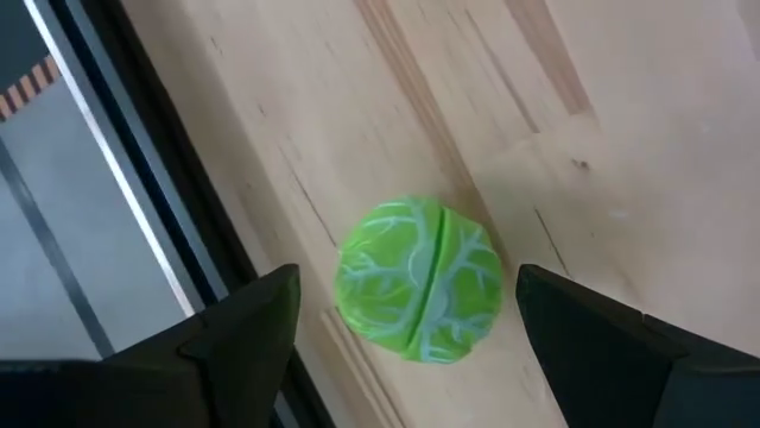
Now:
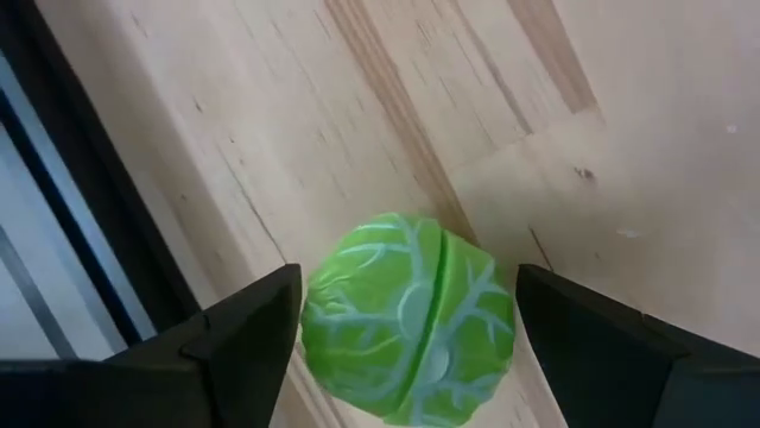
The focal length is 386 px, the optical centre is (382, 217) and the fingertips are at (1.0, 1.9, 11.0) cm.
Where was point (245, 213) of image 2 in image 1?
[299, 198]
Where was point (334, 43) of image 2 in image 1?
[375, 58]
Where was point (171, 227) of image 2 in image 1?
[237, 211]
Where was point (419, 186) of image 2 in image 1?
[444, 176]
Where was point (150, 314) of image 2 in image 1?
[224, 280]
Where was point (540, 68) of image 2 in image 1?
[545, 79]
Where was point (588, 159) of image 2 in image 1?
[584, 154]
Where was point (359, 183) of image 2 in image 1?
[393, 173]
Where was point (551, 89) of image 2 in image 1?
[553, 95]
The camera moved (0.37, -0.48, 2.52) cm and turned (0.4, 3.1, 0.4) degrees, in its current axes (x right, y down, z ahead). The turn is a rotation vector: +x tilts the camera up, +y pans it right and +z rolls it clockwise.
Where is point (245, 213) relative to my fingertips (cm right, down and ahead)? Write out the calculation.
Same point in image 1: (299, 198)
Lens distortion: small
Without the rotation = (299, 198) rotated by (-0.4, -3.1, -0.4) degrees = (277, 201)
Disparity in x = 277 - 245 = 32 px
Pixels from centre = 277 - 382 = -105 px
Depth = (focal length * move right - pixels from centre * move ahead) / disparity = (386 * 0.37 - (-105) * 2.52) / 32 = (142.82 - (-264.6)) / 32 = 407.42 / 32 = 12.7 cm
Right of the camera = (x - centre x) * depth / focal length = (245 - 382) * 12.7 / 386 = -4.5 cm
Down from the camera = (y - centre y) * depth / focal length = (213 - 217) * 12.7 / 386 = -0.1 cm
From the fingertips = (right, down, depth) - fingertips = (-4.5, -0.1, 12.7) - (1.0, 1.9, 11.0) = (-5.5, -2.0, 1.7) cm
Between the fingers? no
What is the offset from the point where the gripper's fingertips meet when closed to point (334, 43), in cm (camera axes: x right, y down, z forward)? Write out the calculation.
Same point in image 1: (375, 58)
Lens distortion: small
Without the rotation = (375, 58) rotated by (-0.4, -3.1, -0.4) degrees = (353, 61)
Disparity in x = 353 - 334 = 19 px
Pixels from centre = 353 - 382 = -29 px
Depth = (focal length * move right - pixels from centre * move ahead) / disparity = (386 * 0.37 - (-29) * 2.52) / 19 = (142.82 - (-73.08)) / 19 = 215.9 / 19 = 11.4 cm
Right of the camera = (x - centre x) * depth / focal length = (334 - 382) * 11.4 / 386 = -1.4 cm
Down from the camera = (y - centre y) * depth / focal length = (43 - 217) * 11.4 / 386 = -5.1 cm
From the fingertips = (right, down, depth) - fingertips = (-1.4, -5.1, 11.4) - (1.0, 1.9, 11.0) = (-2.4, -7.0, 0.4) cm
Between the fingers? no
